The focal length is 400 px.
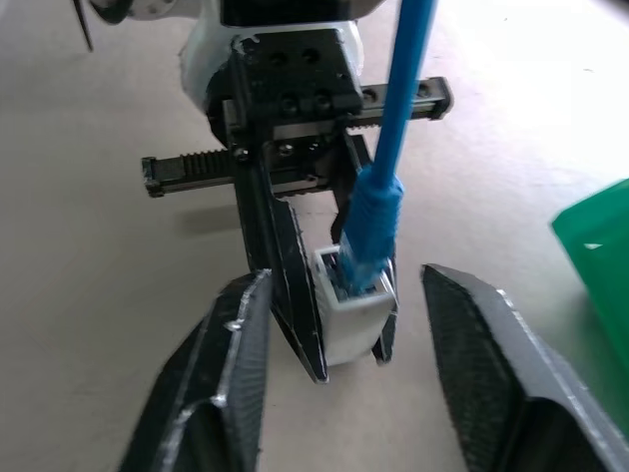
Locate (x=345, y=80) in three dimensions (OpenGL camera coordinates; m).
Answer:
(0.009, 0.046, -0.116)

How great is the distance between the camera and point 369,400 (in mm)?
118

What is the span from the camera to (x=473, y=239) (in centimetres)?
16.0

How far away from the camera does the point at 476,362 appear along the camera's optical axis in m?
0.069

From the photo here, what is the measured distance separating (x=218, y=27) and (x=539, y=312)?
0.145 metres

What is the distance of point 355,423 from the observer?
0.114m

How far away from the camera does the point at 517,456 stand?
0.062 meters

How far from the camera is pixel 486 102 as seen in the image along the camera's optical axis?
8.63 inches

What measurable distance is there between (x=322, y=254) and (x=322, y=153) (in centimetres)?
4.5

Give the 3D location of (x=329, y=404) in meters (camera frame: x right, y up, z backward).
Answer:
(0.005, -0.050, -0.116)

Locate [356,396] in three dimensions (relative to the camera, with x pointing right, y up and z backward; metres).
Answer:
(0.013, -0.048, -0.118)

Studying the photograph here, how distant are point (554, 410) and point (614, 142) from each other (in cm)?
20.1

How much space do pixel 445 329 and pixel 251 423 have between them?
4.3 centimetres

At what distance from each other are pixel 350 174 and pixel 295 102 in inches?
1.22

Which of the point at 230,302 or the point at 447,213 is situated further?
the point at 447,213

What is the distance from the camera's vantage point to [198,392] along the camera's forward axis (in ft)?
0.191

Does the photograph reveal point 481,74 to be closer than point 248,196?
No

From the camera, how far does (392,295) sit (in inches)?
4.19

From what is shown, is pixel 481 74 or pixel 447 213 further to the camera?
pixel 481 74

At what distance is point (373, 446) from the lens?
0.111 m

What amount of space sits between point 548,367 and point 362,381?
68 mm

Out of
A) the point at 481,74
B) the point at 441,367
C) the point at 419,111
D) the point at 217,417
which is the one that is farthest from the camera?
the point at 481,74

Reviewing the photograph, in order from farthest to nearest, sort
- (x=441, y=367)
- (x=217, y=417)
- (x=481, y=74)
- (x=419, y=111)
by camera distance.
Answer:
(x=481, y=74)
(x=419, y=111)
(x=441, y=367)
(x=217, y=417)
